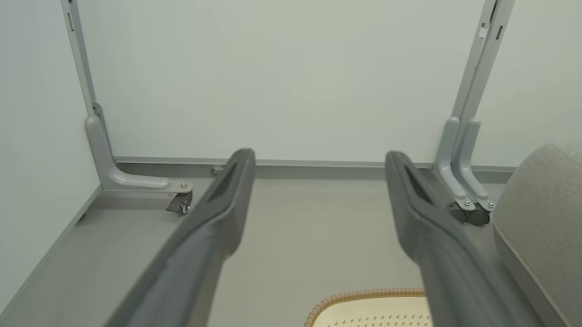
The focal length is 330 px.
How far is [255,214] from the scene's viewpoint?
33.97 inches

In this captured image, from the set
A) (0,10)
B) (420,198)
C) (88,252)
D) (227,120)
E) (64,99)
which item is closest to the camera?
(420,198)

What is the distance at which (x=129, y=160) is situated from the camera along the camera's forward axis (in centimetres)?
91.4

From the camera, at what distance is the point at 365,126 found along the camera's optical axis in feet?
2.958

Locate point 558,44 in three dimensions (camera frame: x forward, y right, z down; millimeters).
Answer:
(795, 716, -318)

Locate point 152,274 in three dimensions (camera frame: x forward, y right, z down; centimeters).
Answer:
(7.0, -2.8, 2.3)

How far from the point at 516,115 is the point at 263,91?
2.407ft

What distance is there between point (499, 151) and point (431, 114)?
0.904 feet

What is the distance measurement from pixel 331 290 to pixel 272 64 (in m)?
0.534

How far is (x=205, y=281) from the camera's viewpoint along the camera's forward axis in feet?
0.242

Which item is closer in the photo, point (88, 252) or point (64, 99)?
point (64, 99)

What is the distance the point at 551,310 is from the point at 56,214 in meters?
0.909

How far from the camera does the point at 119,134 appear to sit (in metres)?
0.870

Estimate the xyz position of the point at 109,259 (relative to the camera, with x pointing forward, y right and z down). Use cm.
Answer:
(72.5, -38.6, 20.4)

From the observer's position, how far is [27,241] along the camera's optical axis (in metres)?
0.561

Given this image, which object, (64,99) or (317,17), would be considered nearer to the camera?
(64,99)

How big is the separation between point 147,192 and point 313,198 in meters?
0.435

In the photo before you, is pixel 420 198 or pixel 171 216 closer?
pixel 420 198

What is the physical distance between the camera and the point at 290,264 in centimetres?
73.1

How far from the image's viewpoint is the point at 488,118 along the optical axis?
2.966 feet

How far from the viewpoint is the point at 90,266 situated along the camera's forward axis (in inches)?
27.81

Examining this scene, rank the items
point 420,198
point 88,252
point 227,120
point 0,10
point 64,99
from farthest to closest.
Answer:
point 227,120 > point 88,252 > point 64,99 > point 0,10 > point 420,198

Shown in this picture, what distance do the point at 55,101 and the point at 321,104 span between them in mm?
575
